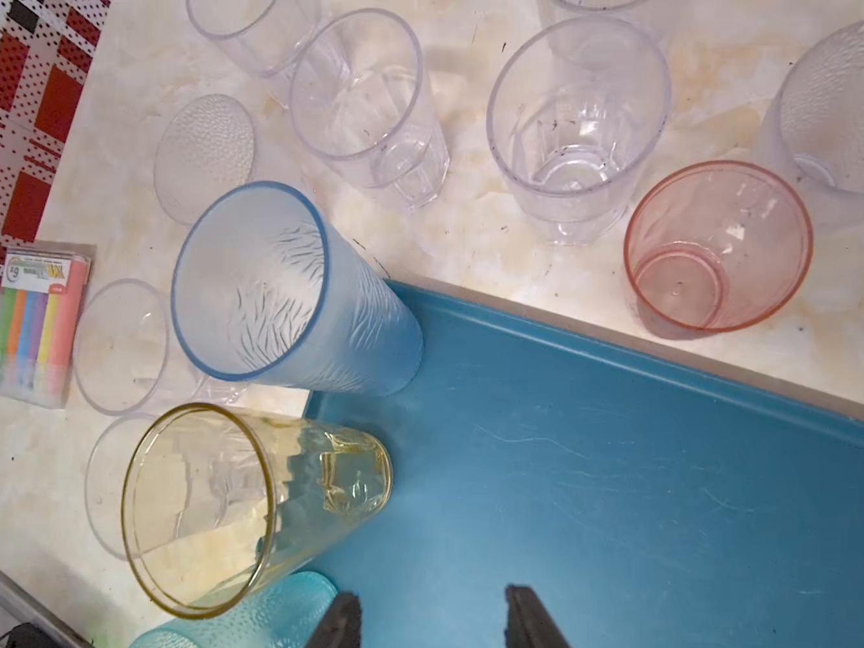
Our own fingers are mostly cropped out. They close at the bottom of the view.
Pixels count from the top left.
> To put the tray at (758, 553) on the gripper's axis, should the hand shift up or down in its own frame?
Down
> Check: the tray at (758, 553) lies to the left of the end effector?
Nope
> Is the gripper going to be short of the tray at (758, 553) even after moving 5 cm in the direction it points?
Yep
